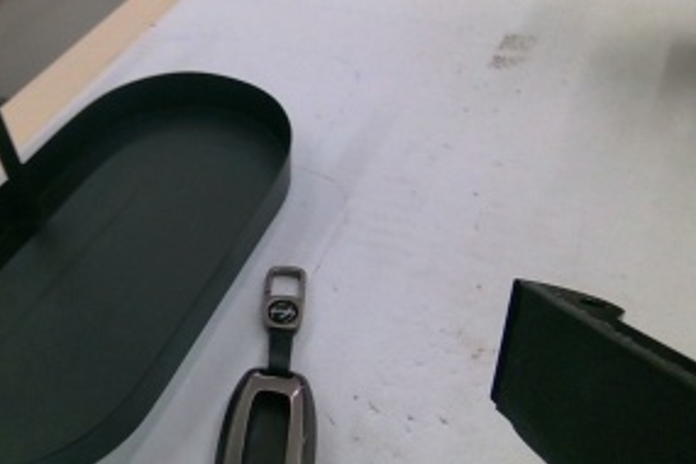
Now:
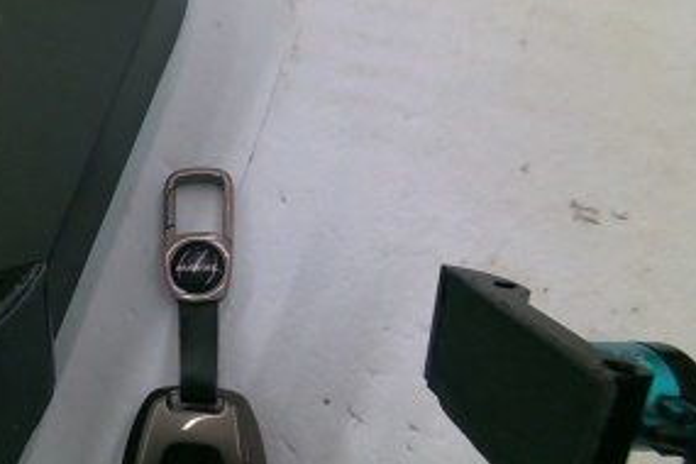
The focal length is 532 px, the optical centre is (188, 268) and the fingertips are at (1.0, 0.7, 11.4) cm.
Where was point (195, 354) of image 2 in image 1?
[277, 354]
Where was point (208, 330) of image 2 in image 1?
[287, 344]
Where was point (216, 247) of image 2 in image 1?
[294, 304]
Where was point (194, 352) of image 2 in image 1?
[277, 353]
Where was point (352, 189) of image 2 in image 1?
[376, 287]
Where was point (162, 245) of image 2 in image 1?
[262, 303]
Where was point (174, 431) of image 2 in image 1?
[263, 384]
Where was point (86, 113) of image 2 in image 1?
[226, 237]
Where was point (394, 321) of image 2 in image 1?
[400, 357]
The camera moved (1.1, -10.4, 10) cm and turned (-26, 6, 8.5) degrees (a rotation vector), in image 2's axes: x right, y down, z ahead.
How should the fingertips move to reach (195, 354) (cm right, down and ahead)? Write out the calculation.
Same point in image 1: (277, 354)
Lens distortion: small
With the camera's turn undone = (277, 354) rotated by (26, -6, -8.5) degrees = (215, 98)
Parallax in y = 98 − 354 = -256 px
Pixels from centre = 98 − 268 = -170 px
Depth = (focal length × move down − pixels from centre × move ahead) ÷ parallax = (532 × (-10.4) − (-170) × 10) ÷ (-256) = (-5532.8 − (-1700)) ÷ (-256) = -3832.8 ÷ (-256) = 15.0 cm
Right of the camera = (x − centre x) × depth ÷ focal length = (195 − 188) × 15.0 ÷ 532 = 0.2 cm
Down from the camera = (y − centre y) × depth ÷ focal length = (354 − 268) × 15.0 ÷ 532 = 2.4 cm
From the fingertips = (right, down, depth) − fingertips = (0.2, 2.4, 15.0) − (1.0, 0.7, 11.4) = (-0.8, 1.7, 3.6) cm
Between the fingers? no
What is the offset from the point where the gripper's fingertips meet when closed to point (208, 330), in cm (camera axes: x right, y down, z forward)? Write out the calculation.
Same point in image 1: (287, 344)
Lens distortion: small
With the camera's turn undone = (287, 344) rotated by (26, -6, -8.5) degrees = (224, 86)
Parallax in y = 86 − 330 = -244 px
Pixels from centre = 86 − 268 = -182 px
Depth = (focal length × move down − pixels from centre × move ahead) ÷ parallax = (532 × (-10.4) − (-182) × 10) ÷ (-244) = (-5532.8 − (-1820)) ÷ (-244) = -3712.8 ÷ (-244) = 15.2 cm
Right of the camera = (x − centre x) × depth ÷ focal length = (208 − 188) × 15.2 ÷ 532 = 0.6 cm
Down from the camera = (y − centre y) × depth ÷ focal length = (330 − 268) × 15.2 ÷ 532 = 1.8 cm
From the fingertips = (right, down, depth) − fingertips = (0.6, 1.8, 15.2) − (1.0, 0.7, 11.4) = (-0.4, 1.1, 3.8) cm
Between the fingers? no
